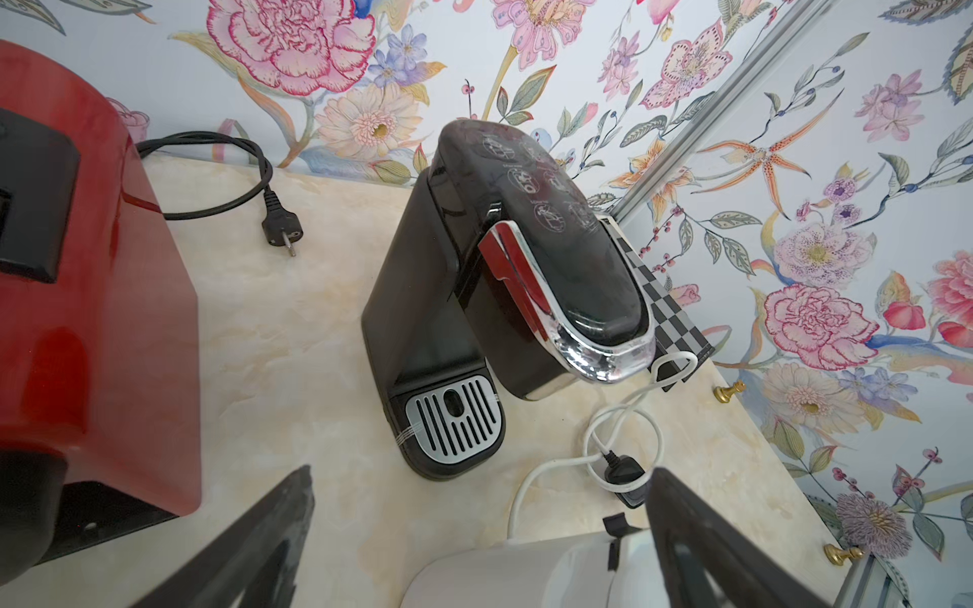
Does the red machine at (99, 338) appear on the left or right relative to the tool tip?
Answer:
My answer: left.
Is the black coffee machine at (504, 283) to the gripper's left or to its right?
Answer:
Should be right.
Looking at the wrist feed, should the fingers be moved up or down to point at the red machine at (99, 338)?
Answer:
The answer is up.
